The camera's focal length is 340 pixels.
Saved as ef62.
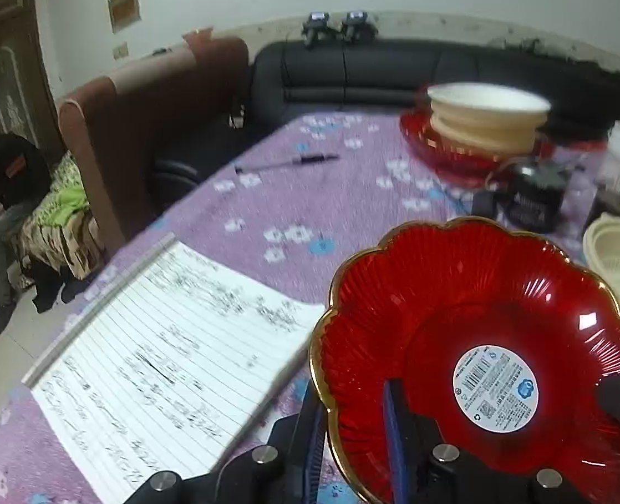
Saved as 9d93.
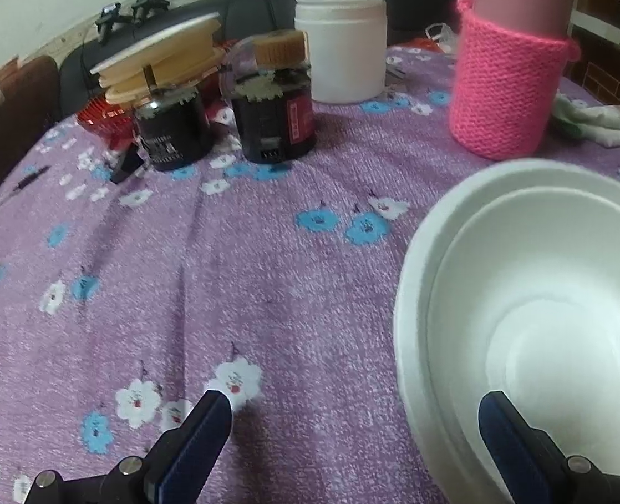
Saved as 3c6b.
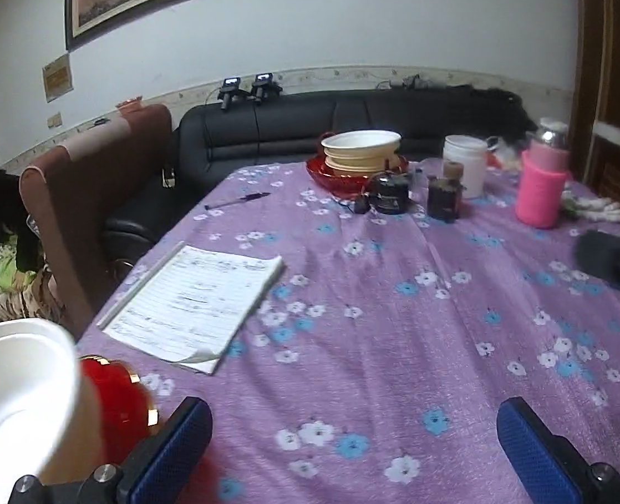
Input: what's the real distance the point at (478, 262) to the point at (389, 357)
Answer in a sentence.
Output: The point at (478, 262) and the point at (389, 357) sit about 20.7 cm from each other.
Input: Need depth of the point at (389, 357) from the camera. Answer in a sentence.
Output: The distance from the camera to the point at (389, 357) is 30.1 cm.
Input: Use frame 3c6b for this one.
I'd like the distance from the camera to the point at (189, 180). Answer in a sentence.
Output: Seen from the camera, the point at (189, 180) lies at a depth of 161.7 cm.
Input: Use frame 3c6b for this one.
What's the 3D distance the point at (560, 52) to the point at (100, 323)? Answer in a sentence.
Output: The direct distance between the point at (560, 52) and the point at (100, 323) works out to 224.4 cm.
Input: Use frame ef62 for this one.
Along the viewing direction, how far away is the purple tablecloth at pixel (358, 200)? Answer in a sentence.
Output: The camera depth at the purple tablecloth at pixel (358, 200) is 34.6 cm.
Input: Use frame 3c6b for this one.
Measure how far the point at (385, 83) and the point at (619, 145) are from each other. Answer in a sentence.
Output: The distance from the point at (385, 83) to the point at (619, 145) is 116.0 cm.
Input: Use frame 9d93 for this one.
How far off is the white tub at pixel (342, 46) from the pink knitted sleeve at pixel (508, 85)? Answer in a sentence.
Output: The straight-line distance between the pink knitted sleeve at pixel (508, 85) and the white tub at pixel (342, 46) is 14.7 cm.
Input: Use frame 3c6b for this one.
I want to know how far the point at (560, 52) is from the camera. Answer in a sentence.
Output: As far as I can tell, the point at (560, 52) is 129.0 cm from the camera.
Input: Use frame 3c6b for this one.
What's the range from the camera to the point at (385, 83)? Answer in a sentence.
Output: From the lens, the point at (385, 83) is about 159.8 cm away.
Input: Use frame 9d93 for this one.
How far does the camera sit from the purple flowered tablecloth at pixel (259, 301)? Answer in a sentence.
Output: Relative to the camera, the purple flowered tablecloth at pixel (259, 301) sits at a depth of 15.9 cm.
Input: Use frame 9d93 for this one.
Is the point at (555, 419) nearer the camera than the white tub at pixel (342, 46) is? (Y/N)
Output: Y
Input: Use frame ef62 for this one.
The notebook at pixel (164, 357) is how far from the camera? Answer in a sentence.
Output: From the lens, the notebook at pixel (164, 357) is about 21.1 cm away.
